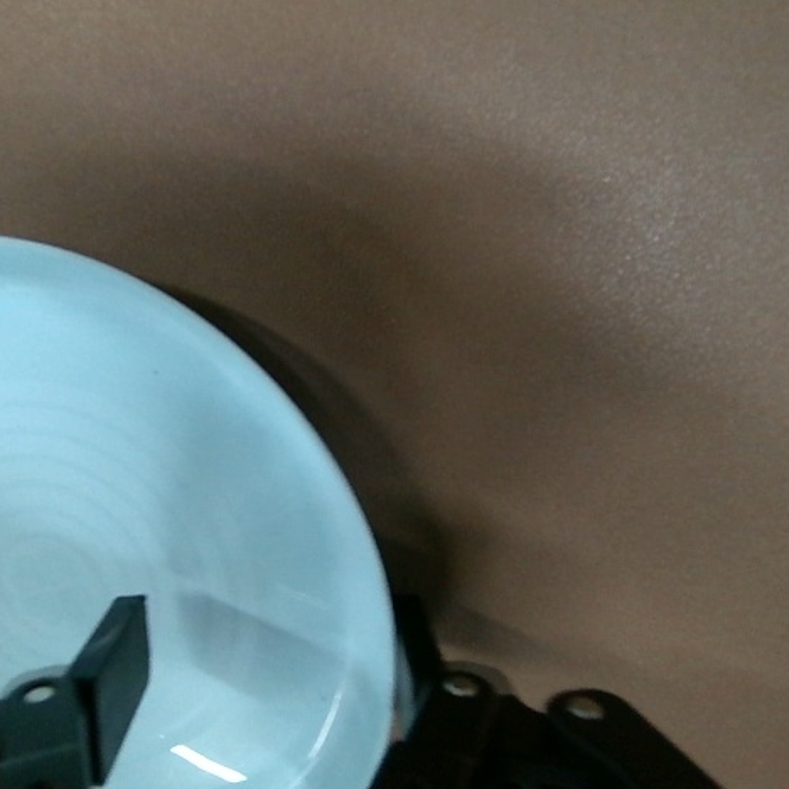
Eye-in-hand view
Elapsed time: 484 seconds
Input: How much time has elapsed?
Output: 484 seconds
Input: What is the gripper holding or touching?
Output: Apparently the rim of the pale blue dish
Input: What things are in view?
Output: A pale blue dish, black gripper fingers, a brown surface
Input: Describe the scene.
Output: A shiny, pale blue round dish is partly in view at the left, above a plain brown surface. Black gripper fingers reach in from the bottom, one over the dish and one just outside its rim. Soft shadows fall across the surface.
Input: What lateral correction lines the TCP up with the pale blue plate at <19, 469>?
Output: 0.061 meters left.
